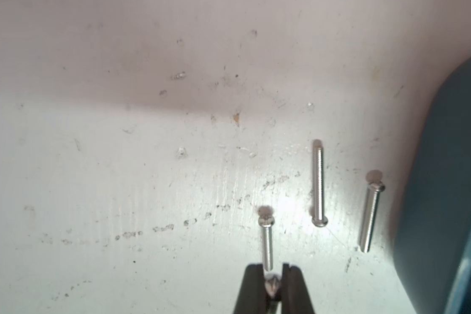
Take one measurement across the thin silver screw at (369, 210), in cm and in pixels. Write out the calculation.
Physical size ≈ 4.1 cm
Opposite edges: (360, 248), (377, 181)
Size in the image = √((377 − 360)² + (248 − 181)²) = 69 px
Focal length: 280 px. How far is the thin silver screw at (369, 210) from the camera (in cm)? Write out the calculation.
Distance from the camera = focal length × physical size ÷ size in the image = 280 × 4.1 ÷ 69 = 16.6 cm
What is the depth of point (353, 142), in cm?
15.9
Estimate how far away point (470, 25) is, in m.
0.15
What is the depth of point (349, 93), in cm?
15.2
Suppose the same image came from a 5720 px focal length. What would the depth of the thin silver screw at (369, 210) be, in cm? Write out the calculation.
Distance from the camera = focal length × physical size ÷ size in the image = 5720 × 4.1 ÷ 69 = 339.9 cm
